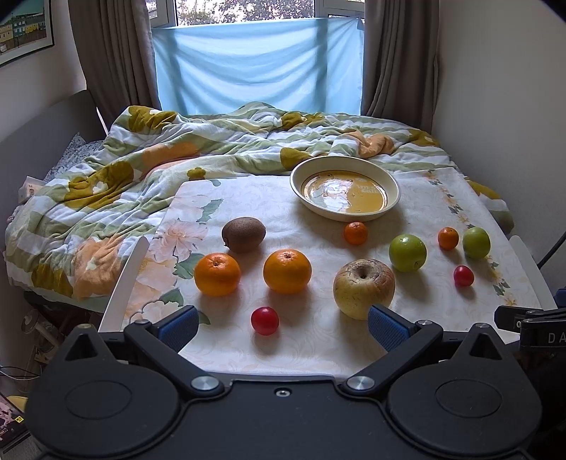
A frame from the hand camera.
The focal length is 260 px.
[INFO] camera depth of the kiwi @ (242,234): 35.8 centimetres.
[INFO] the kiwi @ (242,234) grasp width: 6.1 centimetres.
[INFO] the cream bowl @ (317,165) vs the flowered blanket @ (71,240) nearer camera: The cream bowl.
